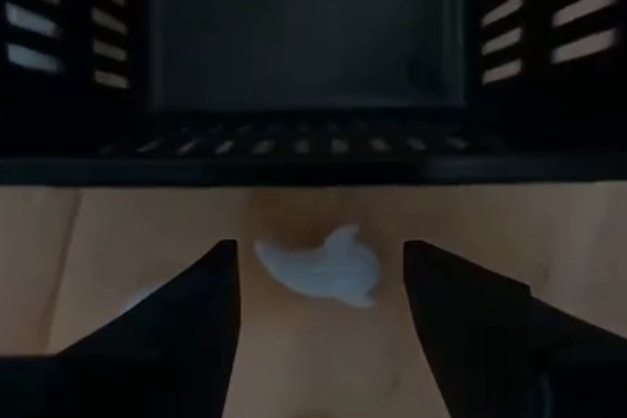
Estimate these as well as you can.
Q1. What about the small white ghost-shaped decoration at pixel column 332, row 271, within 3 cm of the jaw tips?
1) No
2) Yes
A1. 2

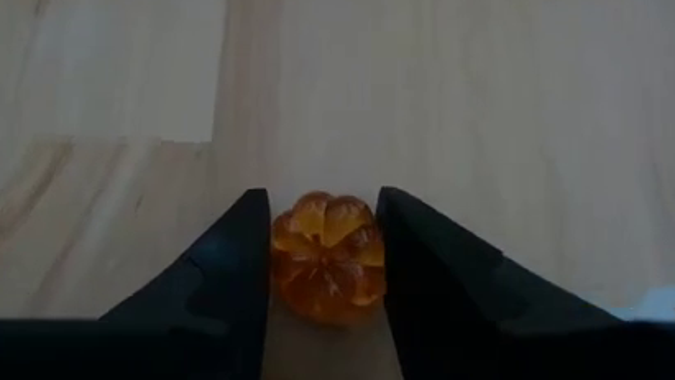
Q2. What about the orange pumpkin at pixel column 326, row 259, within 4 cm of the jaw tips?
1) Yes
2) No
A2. 1

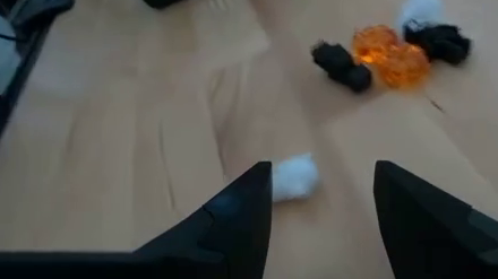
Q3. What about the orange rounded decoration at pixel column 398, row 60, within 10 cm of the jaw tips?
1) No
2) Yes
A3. 2

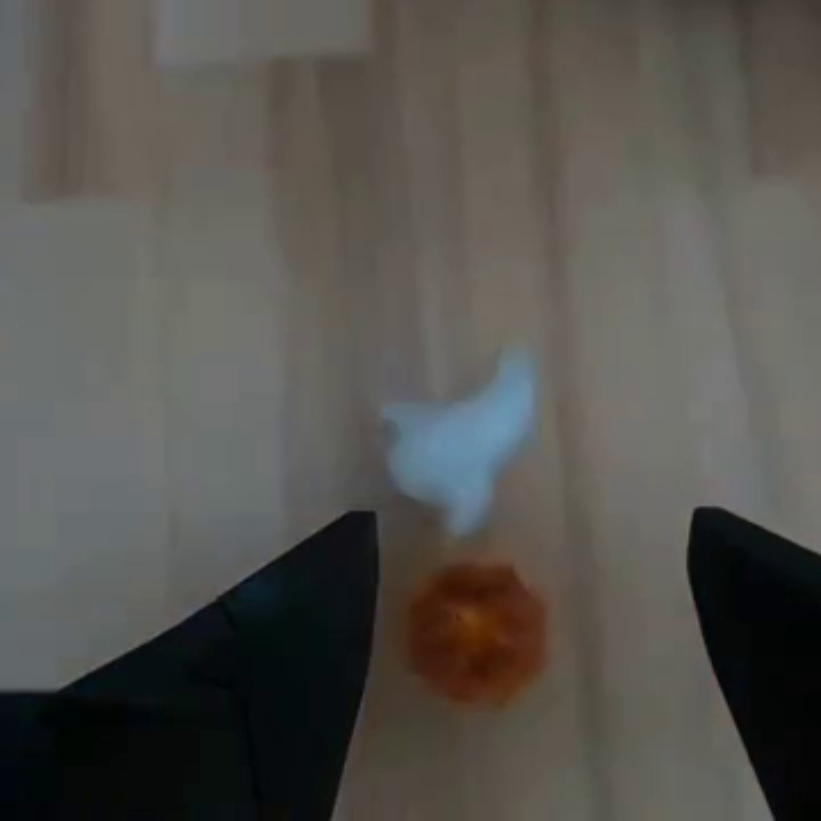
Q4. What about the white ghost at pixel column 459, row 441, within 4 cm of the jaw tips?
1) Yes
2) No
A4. 1

